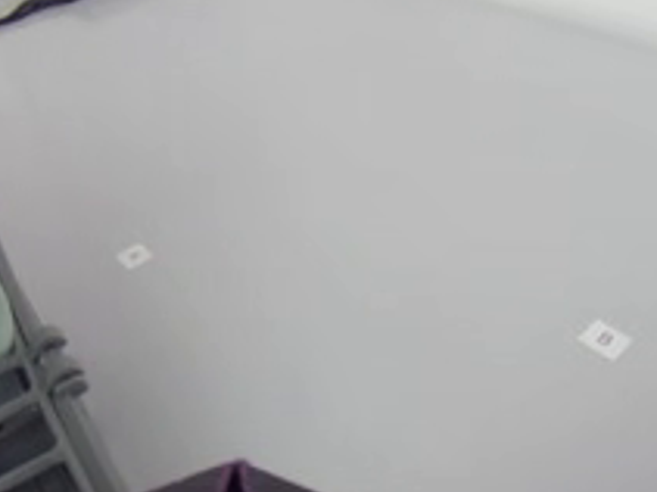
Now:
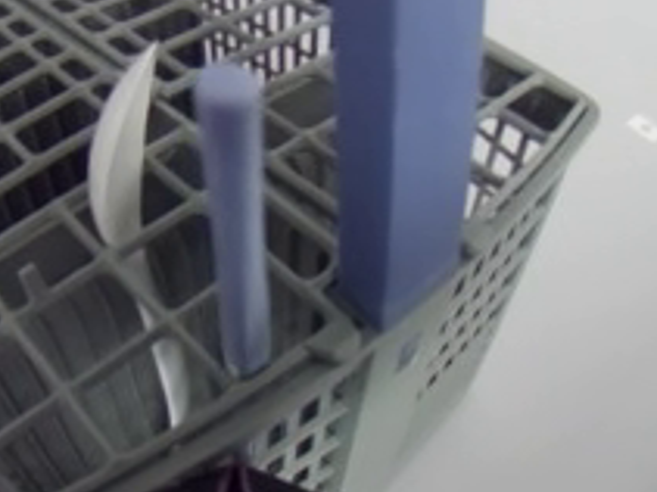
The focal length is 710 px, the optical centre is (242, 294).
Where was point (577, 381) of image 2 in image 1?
out of view
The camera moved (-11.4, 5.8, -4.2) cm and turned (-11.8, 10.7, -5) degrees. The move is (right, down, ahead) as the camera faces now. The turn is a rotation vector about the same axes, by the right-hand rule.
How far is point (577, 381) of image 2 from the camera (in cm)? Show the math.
Match in image 1: out of view, so can't triangulate
Depth by eye ~ 23.2 cm
